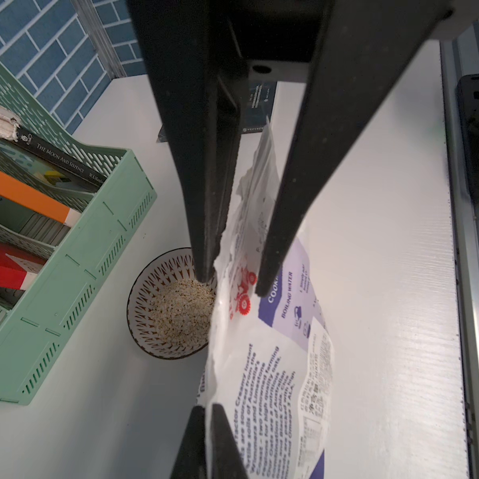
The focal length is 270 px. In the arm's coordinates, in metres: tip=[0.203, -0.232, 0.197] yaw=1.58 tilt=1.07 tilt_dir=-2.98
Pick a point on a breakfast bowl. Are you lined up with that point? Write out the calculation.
Breakfast bowl: pixel (141, 306)
Where the gripper would land if lowered straight down: (207, 408)
Gap right in the picture ≈ -0.115 m
Gap up in the picture ≈ 0.109 m
Picture right, in the arm's axes = (cos(yaw), sin(yaw)) = (cos(1.58), sin(1.58)) = (-0.009, 1.000)
Picture up, in the arm's axes = (-sin(yaw), cos(yaw)) = (-1.000, -0.009)
Move = gap right · picture right + gap up · picture up = -0.115 · (-0.009, 1.000) + 0.109 · (-1.000, -0.009) = (-0.108, -0.116) m
Goal = tip + move = (0.203, -0.232) + (-0.108, -0.116) = (0.095, -0.348) m
Distance to move = √((-0.108)² + (-0.116)²) = 0.158 m
Lined up (within 0.02 m)? 0.158 ≥ 0.02, so no
